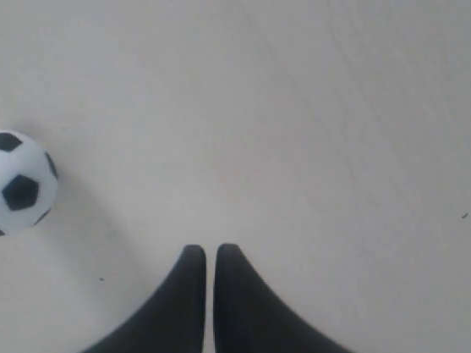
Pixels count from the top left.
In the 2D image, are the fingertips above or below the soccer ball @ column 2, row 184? below
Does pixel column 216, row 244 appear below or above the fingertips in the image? above
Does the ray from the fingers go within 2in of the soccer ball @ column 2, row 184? no
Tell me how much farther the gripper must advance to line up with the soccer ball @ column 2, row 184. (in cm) 1.6cm
